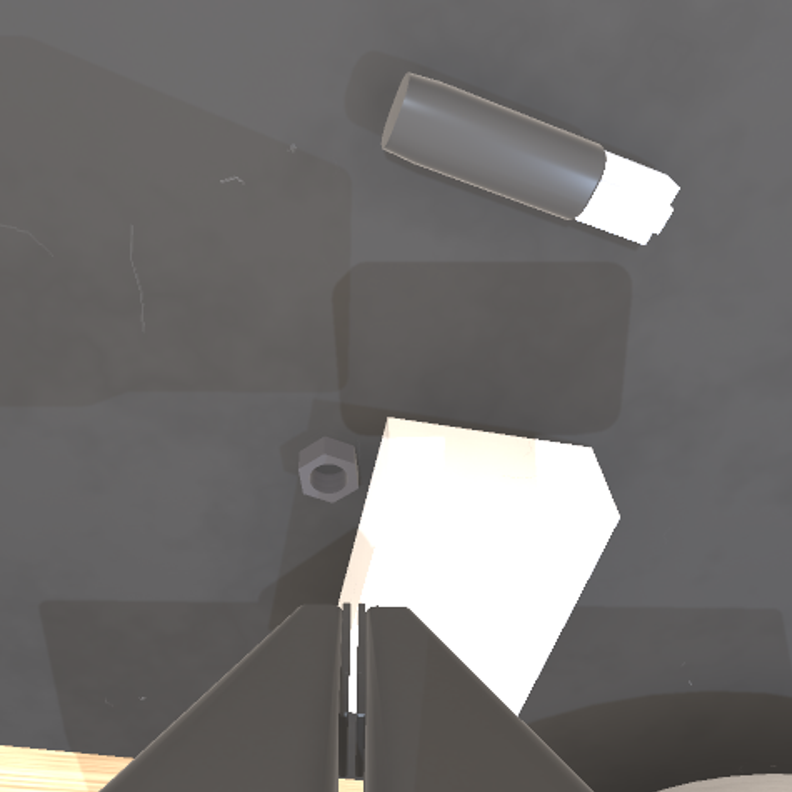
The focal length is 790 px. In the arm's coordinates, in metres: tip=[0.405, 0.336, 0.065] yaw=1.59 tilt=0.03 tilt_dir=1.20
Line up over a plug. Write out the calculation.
Plug: pixel (526, 159)
Going straight down, the gripper lands at: (351, 399)
Gap right in the image ≈ 0.028 m
Gap up in the image ≈ 0.057 m
Image right, in the arm's axes = (cos(yaw), sin(yaw)) = (cos(1.59), sin(1.59)) = (-0.019, 1.000)
Image up, in the arm's axes = (-sin(yaw), cos(yaw)) = (-1.000, -0.019)
Move = gap right × image right + gap up × image up = 0.028 × (-0.019, 1.000) + 0.057 × (-1.000, -0.019) = (-0.058, 0.027) m
Target = tip + move = (0.405, 0.336) + (-0.058, 0.027) = (0.347, 0.363) m
Distance to move = √((-0.058)² + 0.027²) = 0.064 m
Lined up before the move (within 0.02 m)? 0.064 ≥ 0.02, so no
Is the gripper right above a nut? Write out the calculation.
Nut: pixel (324, 481)
Going straight down, the gripper lands at: (351, 399)
Gap right in the image ≈ -0.006 m
Gap up in the image ≈ -0.022 m
Image right, in the arm's axes = (cos(yaw), sin(yaw)) = (cos(1.59), sin(1.59)) = (-0.019, 1.000)
Image up, in the arm's axes = (-sin(yaw), cos(yaw)) = (-1.000, -0.019)
Move = gap right × image right + gap up × image up = -0.006 × (-0.019, 1.000) + (-0.022) × (-1.000, -0.019) = (0.022, -0.006) m
Target = tip + move = (0.405, 0.336) + (0.022, -0.006) = (0.427, 0.330) m
Distance to move = √(0.022² + (-0.006)²) = 0.023 m
Lined up (within 0.02 m)? 0.023 ≥ 0.02, so no
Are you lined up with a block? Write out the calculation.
Block: pixel (479, 544)
Going straight down, the gripper lands at: (351, 399)
Gap right in the image ≈ 0.027 m
Gap up in the image ≈ -0.020 m
Image right, in the arm's axes = (cos(yaw), sin(yaw)) = (cos(1.59), sin(1.59)) = (-0.019, 1.000)
Image up, in the arm's axes = (-sin(yaw), cos(yaw)) = (-1.000, -0.019)
Move = gap right × image right + gap up × image up = 0.027 × (-0.019, 1.000) + (-0.020) × (-1.000, -0.019) = (0.019, 0.027) m
Target = tip + move = (0.405, 0.336) + (0.019, 0.027) = (0.424, 0.363) m
Distance to move = √(0.019² + 0.027²) = 0.033 m
Lined up (within 0.02 m)? 0.033 ≥ 0.02, so no
